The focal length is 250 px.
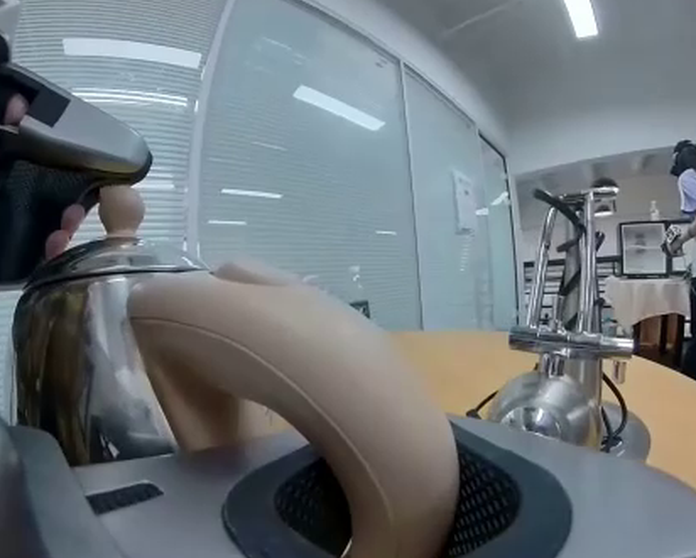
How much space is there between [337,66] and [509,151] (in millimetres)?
2725

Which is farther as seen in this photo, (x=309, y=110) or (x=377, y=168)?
(x=377, y=168)

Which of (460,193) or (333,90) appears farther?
(460,193)

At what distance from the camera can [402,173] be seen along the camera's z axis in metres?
1.377

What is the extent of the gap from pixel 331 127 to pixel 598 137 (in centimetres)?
310.5

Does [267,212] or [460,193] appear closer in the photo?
[267,212]

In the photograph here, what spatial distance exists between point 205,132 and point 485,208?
7.206 feet

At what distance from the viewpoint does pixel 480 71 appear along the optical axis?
227.9cm

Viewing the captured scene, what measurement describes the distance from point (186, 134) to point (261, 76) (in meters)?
0.396

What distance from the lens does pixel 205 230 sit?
2.593 feet

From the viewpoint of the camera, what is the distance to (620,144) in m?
1.636

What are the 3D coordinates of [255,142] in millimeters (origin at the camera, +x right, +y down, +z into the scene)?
(-352, -494, 885)

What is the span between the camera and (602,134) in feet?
5.851

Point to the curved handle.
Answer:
[316, 393]

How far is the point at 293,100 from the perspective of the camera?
96.7 centimetres

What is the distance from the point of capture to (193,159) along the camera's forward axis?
759mm

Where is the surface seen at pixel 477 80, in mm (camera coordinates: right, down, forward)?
(1335, -2264, 2199)

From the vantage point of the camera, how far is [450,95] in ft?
5.727
